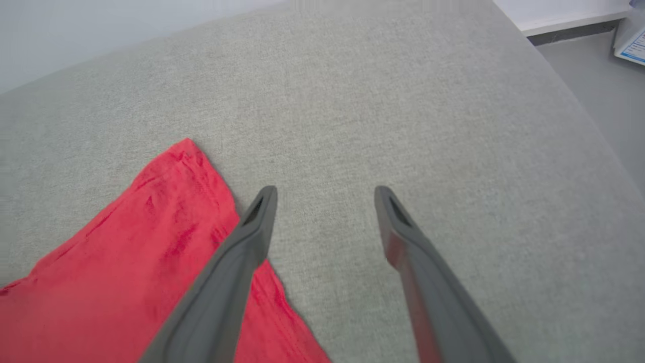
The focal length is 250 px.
[INFO] line length the surface at (548, 168) to the surface at (119, 272): 0.343 m
[INFO] the surface at (126, 80) depth value: 0.299 m
[INFO] est. distance the surface at (184, 127) to the surface at (245, 36): 0.143 m
[INFO] the surface at (484, 226) to the surface at (508, 159) dist: 0.061 m
[INFO] the surface at (484, 226) observed depth: 0.173 m
[INFO] lens-to-surface at (245, 36) distance: 0.299 m
[INFO] the surface at (184, 127) depth: 0.241 m
[INFO] the surface at (119, 272) z-depth: 0.186 m
